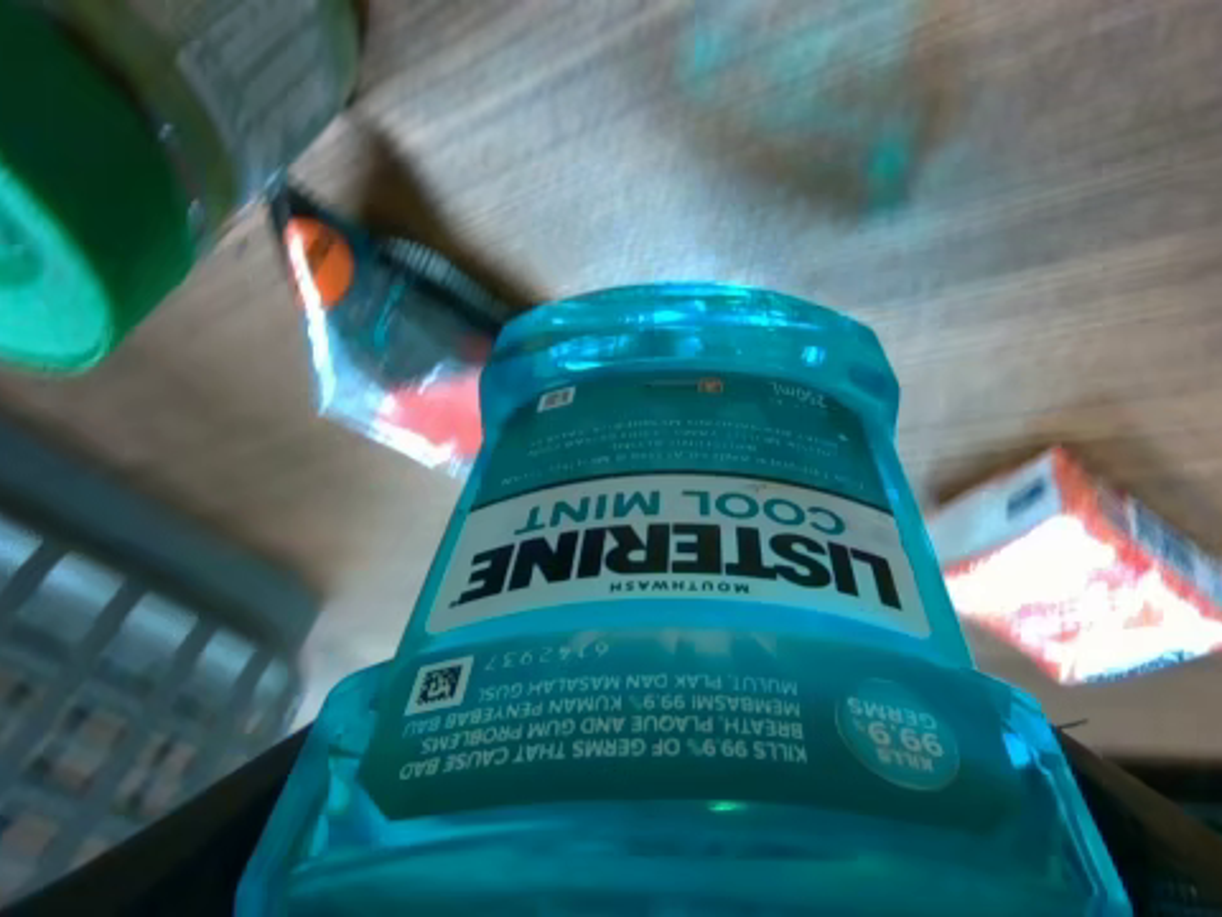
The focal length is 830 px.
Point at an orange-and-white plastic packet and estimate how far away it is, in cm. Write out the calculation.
Position in the image: (1083, 582)
Opposite edges: (961, 496), (1192, 659)
Size in the image = √((1192 − 961)² + (659 − 496)²) = 283 px
Actual size ≈ 7.8 cm
Depth = focal length × actual size ÷ size in the image = 830 × 7.8 ÷ 283 = 22.9 cm
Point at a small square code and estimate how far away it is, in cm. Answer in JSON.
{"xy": [444, 676], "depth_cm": 7.5}
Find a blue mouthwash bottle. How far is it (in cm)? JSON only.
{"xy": [681, 724], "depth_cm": 6.6}
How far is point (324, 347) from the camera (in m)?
0.206
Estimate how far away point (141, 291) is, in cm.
13.3
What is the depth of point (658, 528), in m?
0.088
